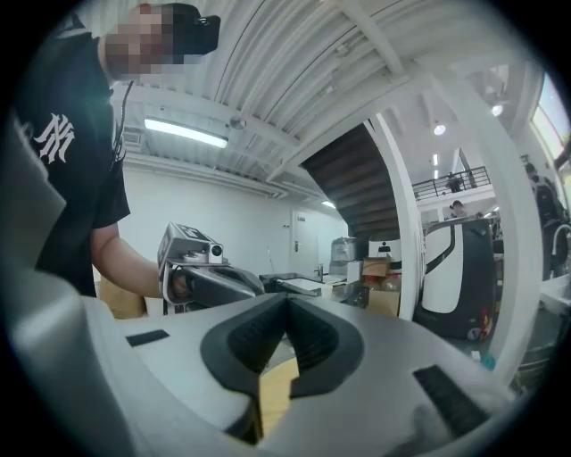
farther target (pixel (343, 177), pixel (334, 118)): pixel (343, 177)
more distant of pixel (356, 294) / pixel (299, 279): pixel (299, 279)
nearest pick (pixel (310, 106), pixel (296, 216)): pixel (310, 106)
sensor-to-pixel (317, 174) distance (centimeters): 243
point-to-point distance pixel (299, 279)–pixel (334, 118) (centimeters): 192
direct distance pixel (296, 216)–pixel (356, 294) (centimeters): 314
